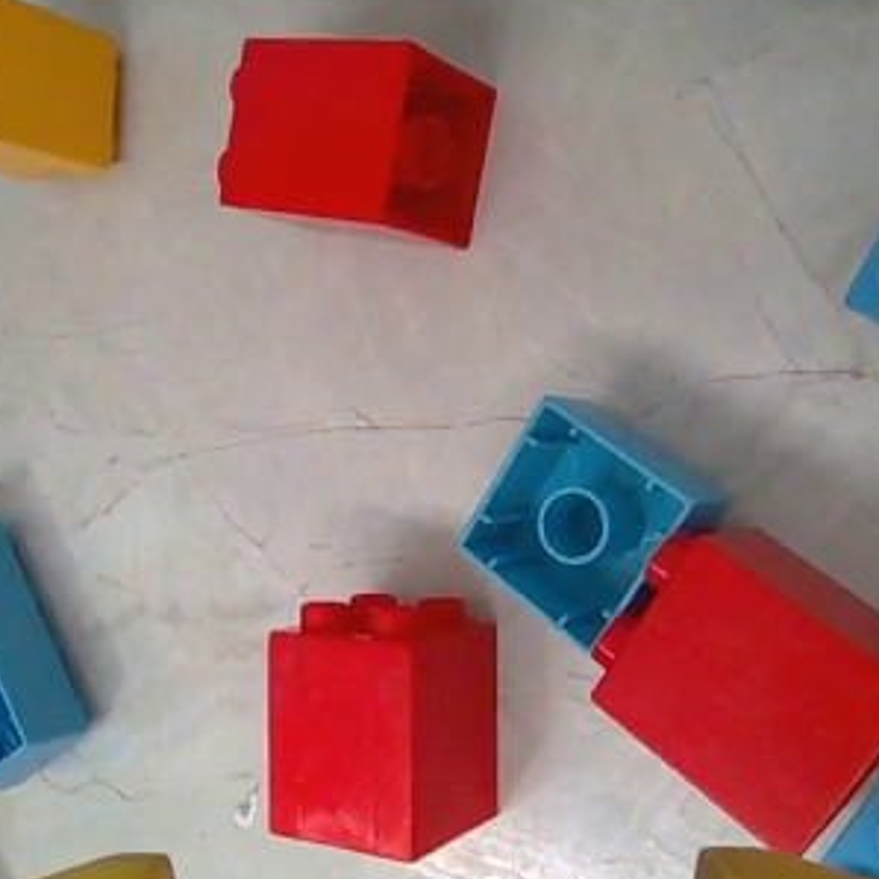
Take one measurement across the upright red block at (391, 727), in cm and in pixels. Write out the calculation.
True size: about 4.4 cm
Edge pixels: (268, 727), (498, 727)
Apparent size = 498 - 268 = 230 px
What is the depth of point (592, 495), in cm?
19.1
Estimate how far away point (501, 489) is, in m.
0.20
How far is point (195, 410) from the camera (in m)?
0.27
